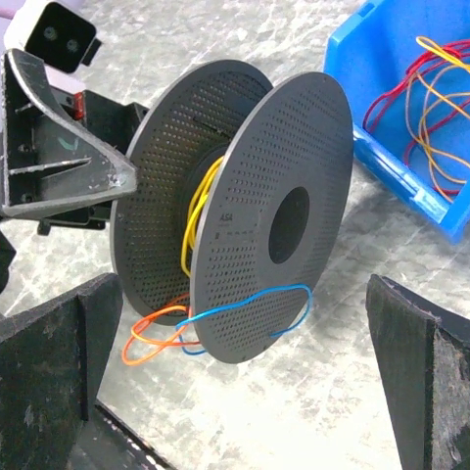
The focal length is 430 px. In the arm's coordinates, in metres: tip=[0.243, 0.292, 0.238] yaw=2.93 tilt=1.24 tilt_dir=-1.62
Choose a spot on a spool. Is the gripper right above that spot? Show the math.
Spool: at (272, 220)
Spot straight below the gripper: (370, 338)
Offset right in the picture ≈ -0.025 m
Offset up in the picture ≈ 0.057 m
Picture right, in the arm's axes = (cos(yaw), sin(yaw)) = (cos(2.93), sin(2.93)) = (-0.978, 0.210)
Picture up, in the arm's axes = (-sin(yaw), cos(yaw)) = (-0.210, -0.978)
Move = offset right * picture right + offset up * picture up = -0.025 * (-0.978, 0.210) + 0.057 * (-0.210, -0.978) = (0.012, -0.061) m
Goal = tip + move = (0.243, 0.292) + (0.012, -0.061) = (0.255, 0.231) m
Distance to move = sqrt(0.012^2 + (-0.061)^2) = 0.062 m
Lined up (within 0.02 m)? 0.062 >= 0.02, so no
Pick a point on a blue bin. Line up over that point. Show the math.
Blue bin: at (424, 186)
Spot straight below the gripper: (370, 338)
Offset right in the picture ≈ 0.057 m
Offset up in the picture ≈ 0.100 m
Picture right, in the arm's axes = (cos(yaw), sin(yaw)) = (cos(2.93), sin(2.93)) = (-0.978, 0.210)
Picture up, in the arm's axes = (-sin(yaw), cos(yaw)) = (-0.210, -0.978)
Move = offset right * picture right + offset up * picture up = 0.057 * (-0.978, 0.210) + 0.100 * (-0.210, -0.978) = (-0.077, -0.086) m
Goal = tip + move = (0.243, 0.292) + (-0.077, -0.086) = (0.166, 0.206) m
Distance to move = sqrt((-0.077)^2 + (-0.086)^2) = 0.115 m
Lined up already (within 0.02 m)? 0.115 >= 0.02, so no
